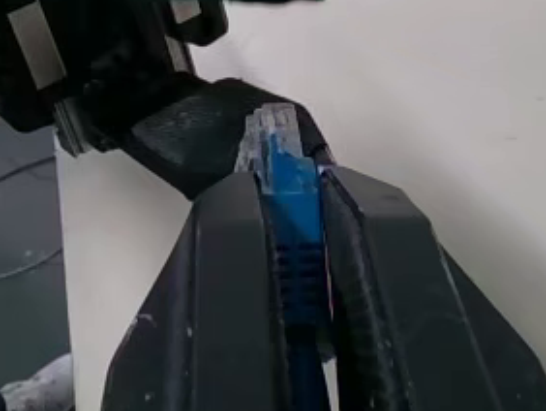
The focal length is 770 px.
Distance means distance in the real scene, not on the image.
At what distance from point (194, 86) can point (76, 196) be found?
148mm

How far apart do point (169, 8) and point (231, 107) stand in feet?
0.108

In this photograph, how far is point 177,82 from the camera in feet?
0.635

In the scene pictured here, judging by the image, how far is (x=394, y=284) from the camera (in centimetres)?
7.1

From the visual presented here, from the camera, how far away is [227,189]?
0.277 feet

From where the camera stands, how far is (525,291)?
0.690ft

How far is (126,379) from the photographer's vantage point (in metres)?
0.065

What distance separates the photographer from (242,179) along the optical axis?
87 millimetres

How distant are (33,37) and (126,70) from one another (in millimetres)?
26

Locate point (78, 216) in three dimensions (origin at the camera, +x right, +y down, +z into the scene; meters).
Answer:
(-0.082, 0.005, 0.317)

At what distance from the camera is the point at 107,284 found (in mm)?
282

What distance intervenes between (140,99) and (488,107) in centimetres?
12.3

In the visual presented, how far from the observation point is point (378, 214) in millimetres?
79

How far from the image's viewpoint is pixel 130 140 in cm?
18.1

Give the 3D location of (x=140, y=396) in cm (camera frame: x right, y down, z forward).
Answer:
(-1.1, 1.5, 6.3)

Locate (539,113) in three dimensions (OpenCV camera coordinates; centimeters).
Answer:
(8.3, -2.9, 24.3)
